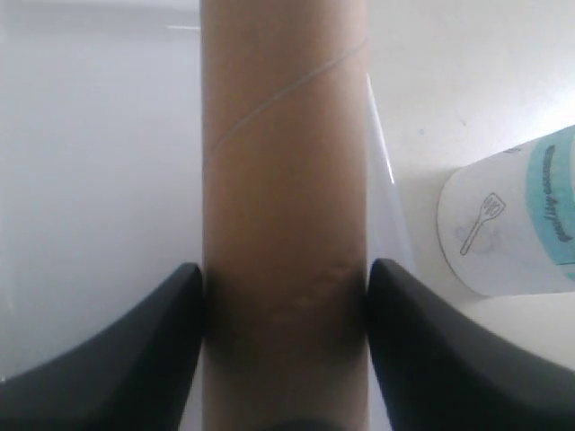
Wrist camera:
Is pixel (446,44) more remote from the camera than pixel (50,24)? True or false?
True
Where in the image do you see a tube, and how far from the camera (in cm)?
(283,180), 9.8 cm
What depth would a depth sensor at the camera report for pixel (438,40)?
About 28.8 cm
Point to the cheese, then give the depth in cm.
I can't find the cheese in this picture.
